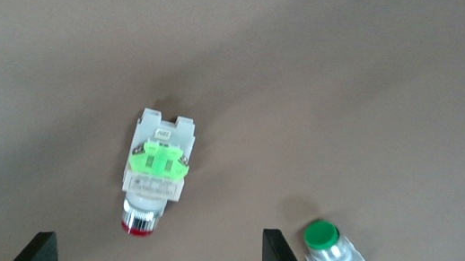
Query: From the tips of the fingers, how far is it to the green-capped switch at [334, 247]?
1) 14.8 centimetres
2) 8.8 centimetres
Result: 1)
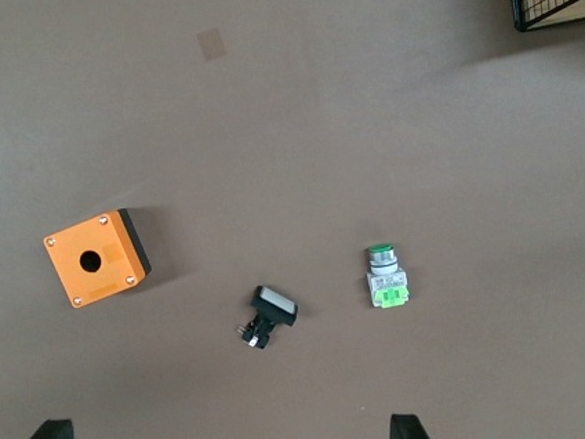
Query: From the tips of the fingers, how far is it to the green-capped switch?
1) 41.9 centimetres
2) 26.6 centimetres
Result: 1)
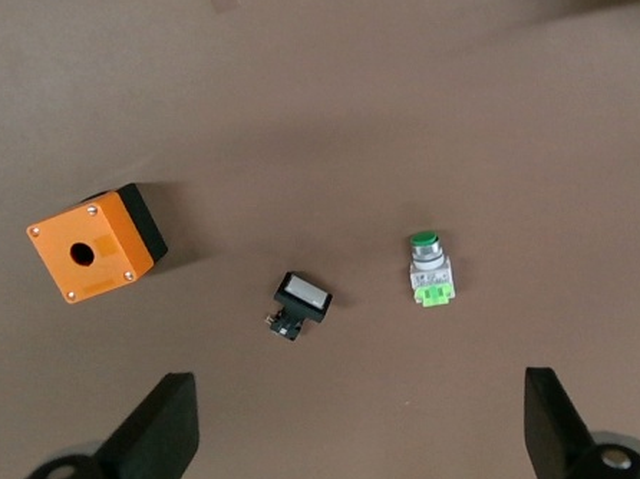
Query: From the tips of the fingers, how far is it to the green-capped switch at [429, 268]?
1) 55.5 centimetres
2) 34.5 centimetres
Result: 2)
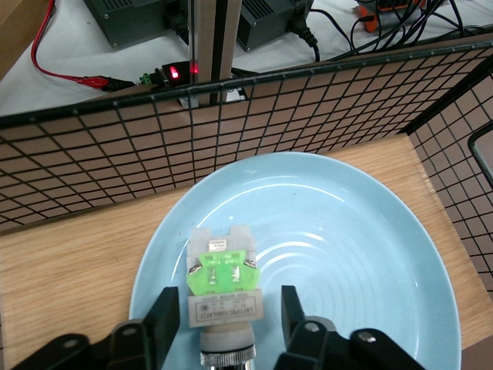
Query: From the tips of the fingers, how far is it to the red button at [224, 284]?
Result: 1.2 centimetres
